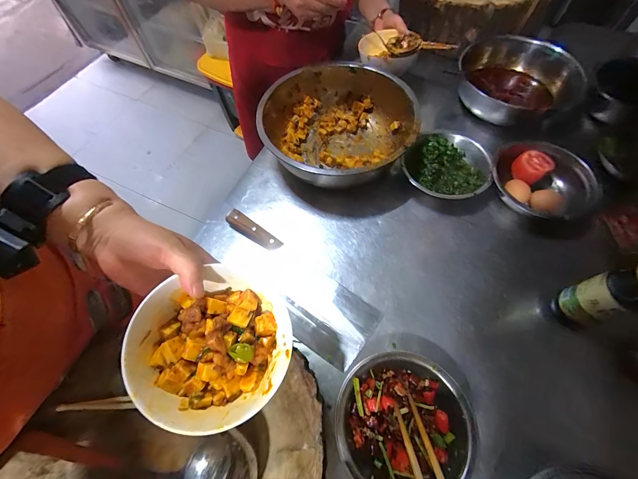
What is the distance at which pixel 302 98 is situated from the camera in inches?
24.71

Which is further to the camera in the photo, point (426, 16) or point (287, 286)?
point (426, 16)

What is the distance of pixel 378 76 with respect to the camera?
593mm

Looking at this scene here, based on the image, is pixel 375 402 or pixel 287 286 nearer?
pixel 375 402

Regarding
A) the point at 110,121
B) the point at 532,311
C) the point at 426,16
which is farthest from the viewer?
the point at 110,121

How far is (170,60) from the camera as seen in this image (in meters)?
1.683

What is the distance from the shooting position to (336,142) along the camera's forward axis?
2.095ft

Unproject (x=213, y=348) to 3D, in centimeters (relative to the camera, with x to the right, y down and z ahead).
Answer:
(-9.6, 10.0, 25.9)

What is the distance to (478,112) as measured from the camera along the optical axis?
0.640 metres

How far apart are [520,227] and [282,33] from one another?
0.663 metres

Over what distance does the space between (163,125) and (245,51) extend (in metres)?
1.455

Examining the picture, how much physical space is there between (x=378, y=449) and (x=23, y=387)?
40.0 cm

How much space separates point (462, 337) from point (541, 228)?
0.836 feet

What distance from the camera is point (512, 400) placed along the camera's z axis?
40.1 cm

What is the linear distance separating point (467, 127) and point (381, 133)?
0.212 metres

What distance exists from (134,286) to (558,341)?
57.8 centimetres

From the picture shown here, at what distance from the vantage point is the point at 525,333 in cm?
44.1

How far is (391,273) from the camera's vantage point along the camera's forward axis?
0.495 meters

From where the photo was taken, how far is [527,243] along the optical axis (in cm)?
51.3

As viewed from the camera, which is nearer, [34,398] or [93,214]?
[93,214]

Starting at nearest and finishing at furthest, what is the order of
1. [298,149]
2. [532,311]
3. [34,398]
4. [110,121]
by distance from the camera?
1. [34,398]
2. [532,311]
3. [298,149]
4. [110,121]

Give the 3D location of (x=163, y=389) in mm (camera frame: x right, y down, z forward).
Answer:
(-141, 136, 256)

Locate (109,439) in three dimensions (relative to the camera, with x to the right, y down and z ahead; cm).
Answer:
(-23.4, 22.3, 31.4)
